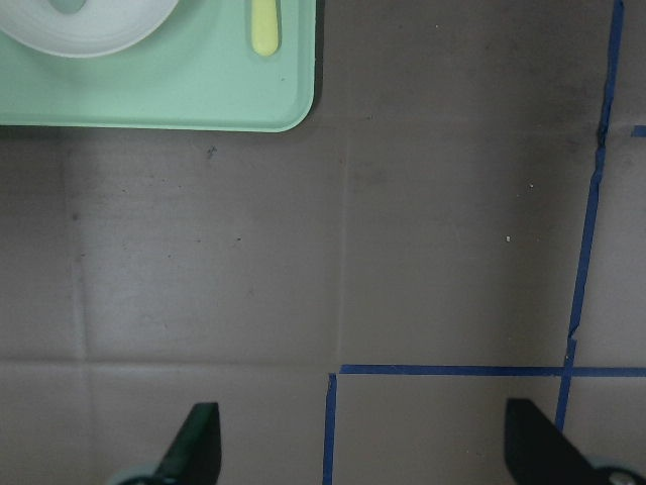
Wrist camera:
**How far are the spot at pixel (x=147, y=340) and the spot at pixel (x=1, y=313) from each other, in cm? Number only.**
13.9

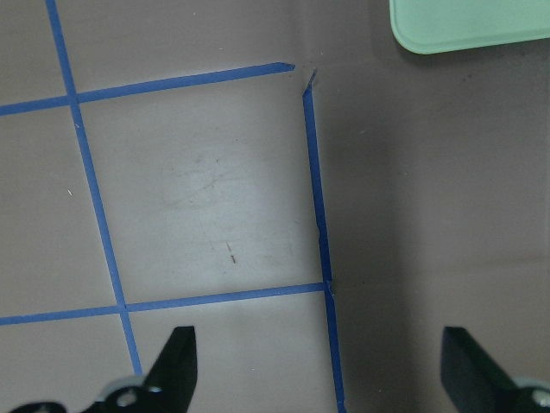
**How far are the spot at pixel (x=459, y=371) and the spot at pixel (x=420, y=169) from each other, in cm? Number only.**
32.7

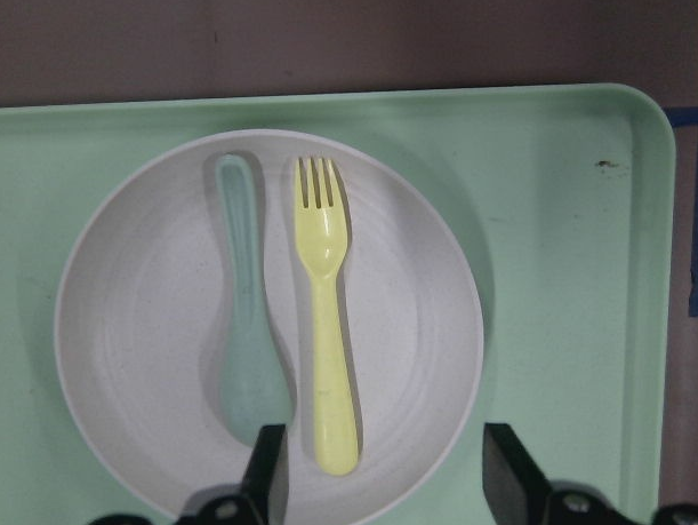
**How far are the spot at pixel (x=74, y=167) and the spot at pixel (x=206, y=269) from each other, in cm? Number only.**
7.9

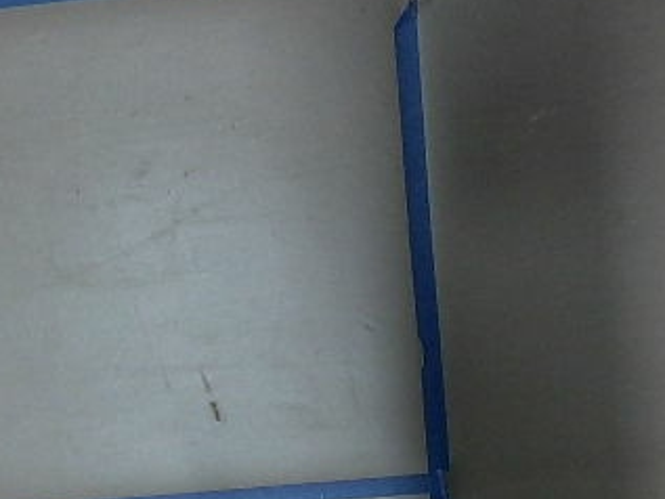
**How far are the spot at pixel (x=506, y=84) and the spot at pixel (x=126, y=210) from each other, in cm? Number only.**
17.7

